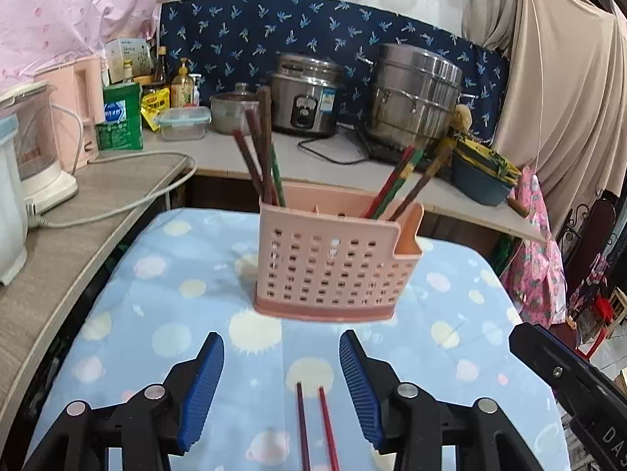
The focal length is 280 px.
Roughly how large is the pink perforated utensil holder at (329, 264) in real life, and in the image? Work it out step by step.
Physical size: about 15.8 cm
Edges: (335, 321), (343, 188)
Size in pixels = sqrt((343 - 335)^2 + (321 - 188)^2) = 133 px
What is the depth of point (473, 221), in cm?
58.9
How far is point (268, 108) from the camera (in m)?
0.192
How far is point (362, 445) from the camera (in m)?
0.223
